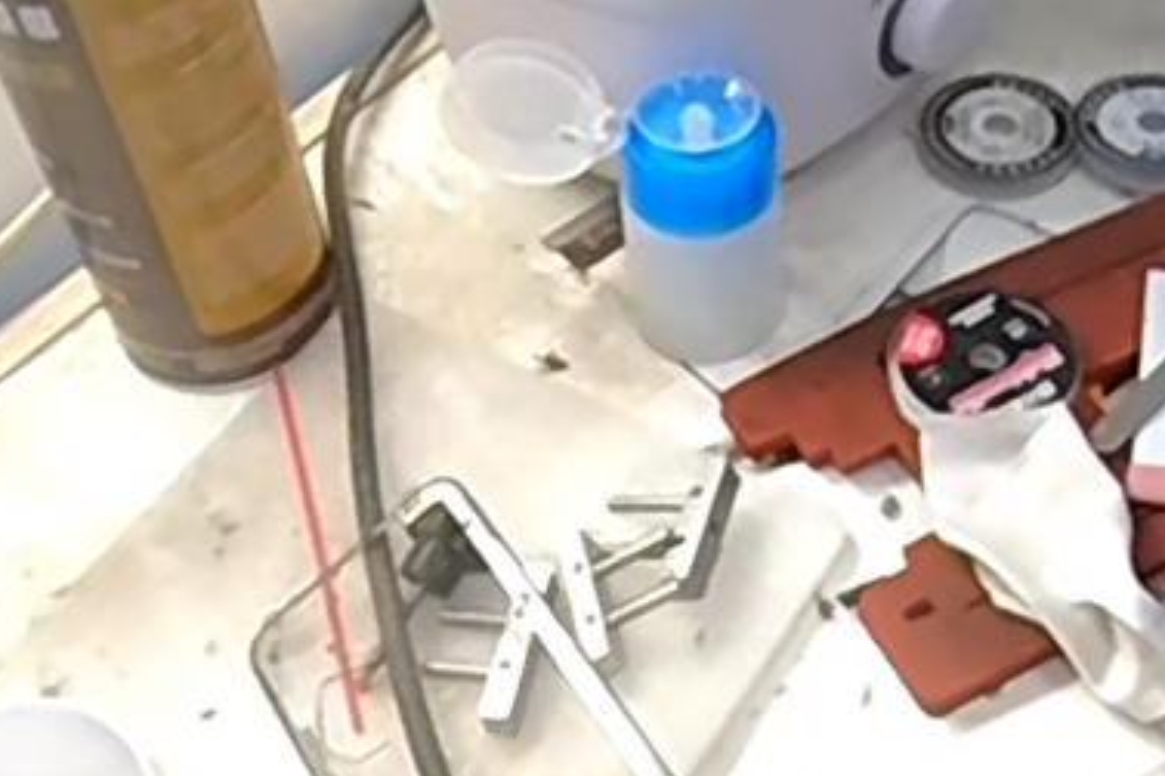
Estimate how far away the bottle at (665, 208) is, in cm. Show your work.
Opposite edges: (474, 48), (764, 346)
True size ≈ 11.5 cm
Apparent size = √((764 - 474)² + (346 - 48)²) = 416 px
Focal length ≈ 1740 px
Depth = focal length × true size / apparent size = 1740 × 11.5 / 416 = 48.1 cm
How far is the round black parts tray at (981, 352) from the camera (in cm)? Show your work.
Opposite edges: (884, 367), (1071, 341)
True size ≈ 5.1 cm
Apparent size = √((1071 - 884)² + (367 - 341)²) = 189 px
Depth = focal length × true size / apparent size = 1740 × 5.1 / 189 = 47.0 cm
